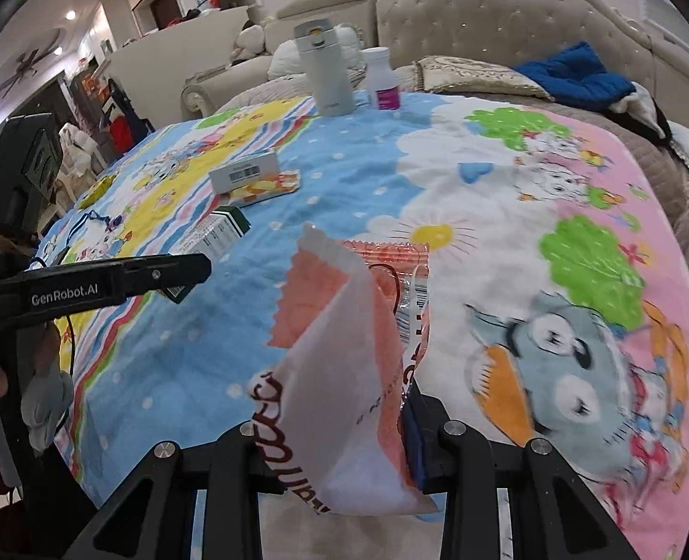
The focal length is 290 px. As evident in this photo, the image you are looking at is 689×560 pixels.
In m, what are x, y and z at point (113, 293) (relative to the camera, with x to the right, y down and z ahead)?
(-0.098, 0.004, 0.096)

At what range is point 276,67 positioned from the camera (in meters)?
1.462

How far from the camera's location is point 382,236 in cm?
20.8

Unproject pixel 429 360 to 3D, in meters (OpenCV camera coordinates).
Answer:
(0.044, 0.041, 0.142)

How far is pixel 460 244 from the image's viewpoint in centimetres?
18.8

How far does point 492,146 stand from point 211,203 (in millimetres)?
317

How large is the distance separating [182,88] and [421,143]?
5.974 feet

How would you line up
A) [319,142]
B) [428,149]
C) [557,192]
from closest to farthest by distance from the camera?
[557,192]
[428,149]
[319,142]

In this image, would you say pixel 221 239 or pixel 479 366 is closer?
pixel 479 366

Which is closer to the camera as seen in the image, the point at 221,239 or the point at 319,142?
the point at 221,239

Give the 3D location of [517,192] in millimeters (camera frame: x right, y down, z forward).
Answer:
(146, -77, 210)

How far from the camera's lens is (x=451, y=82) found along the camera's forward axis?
732 millimetres

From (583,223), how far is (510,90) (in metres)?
0.846

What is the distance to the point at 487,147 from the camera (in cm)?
26.4

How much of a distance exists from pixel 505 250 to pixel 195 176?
1.304ft

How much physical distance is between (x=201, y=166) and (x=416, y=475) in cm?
46.0

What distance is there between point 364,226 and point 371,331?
0.165m

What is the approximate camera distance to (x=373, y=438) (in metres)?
0.063

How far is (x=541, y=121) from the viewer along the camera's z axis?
304 millimetres

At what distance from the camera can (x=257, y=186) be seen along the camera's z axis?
27.3cm

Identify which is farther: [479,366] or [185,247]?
[185,247]

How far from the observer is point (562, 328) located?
0.438 ft

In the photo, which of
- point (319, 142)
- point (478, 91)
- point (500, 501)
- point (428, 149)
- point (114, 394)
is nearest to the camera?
point (500, 501)
